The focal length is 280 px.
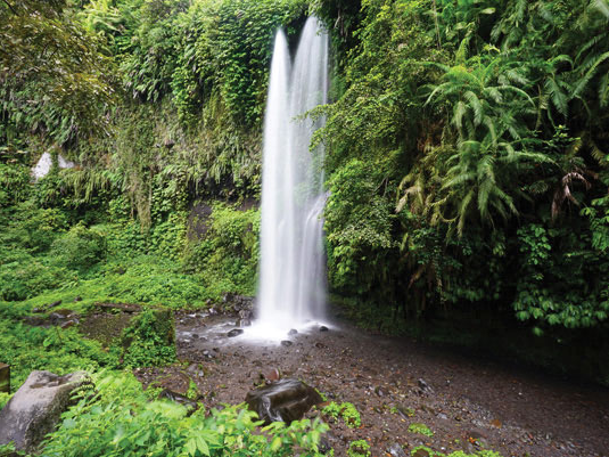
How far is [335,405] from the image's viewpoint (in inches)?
151

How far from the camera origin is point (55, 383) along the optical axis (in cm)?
251

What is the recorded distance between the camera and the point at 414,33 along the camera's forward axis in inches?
199

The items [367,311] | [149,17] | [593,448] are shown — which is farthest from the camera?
[149,17]

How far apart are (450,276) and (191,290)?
771cm

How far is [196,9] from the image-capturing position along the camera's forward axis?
11603 mm

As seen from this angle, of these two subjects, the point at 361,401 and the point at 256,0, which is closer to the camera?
the point at 361,401

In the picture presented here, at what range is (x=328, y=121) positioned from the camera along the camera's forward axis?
5.80 metres

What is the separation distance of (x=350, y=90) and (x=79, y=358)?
21.1 ft

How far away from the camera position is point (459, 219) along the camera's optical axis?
178 inches

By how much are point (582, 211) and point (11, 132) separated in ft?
75.3

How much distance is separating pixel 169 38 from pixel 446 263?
14436 mm

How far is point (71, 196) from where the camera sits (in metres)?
14.4

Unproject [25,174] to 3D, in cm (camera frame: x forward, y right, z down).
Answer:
(1442, -1421, -272)

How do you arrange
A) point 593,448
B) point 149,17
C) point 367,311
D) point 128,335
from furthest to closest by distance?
point 149,17 > point 367,311 > point 128,335 > point 593,448

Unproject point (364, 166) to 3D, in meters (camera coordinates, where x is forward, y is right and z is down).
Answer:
(5.72, 1.21, -1.23)

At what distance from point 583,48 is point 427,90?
6.47ft

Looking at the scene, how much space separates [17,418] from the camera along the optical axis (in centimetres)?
215

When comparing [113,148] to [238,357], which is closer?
[238,357]

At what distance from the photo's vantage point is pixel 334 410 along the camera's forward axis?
3.72 m

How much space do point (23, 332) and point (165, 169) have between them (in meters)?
9.28

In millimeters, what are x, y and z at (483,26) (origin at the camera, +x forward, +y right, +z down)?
(5368, 3362, -3787)
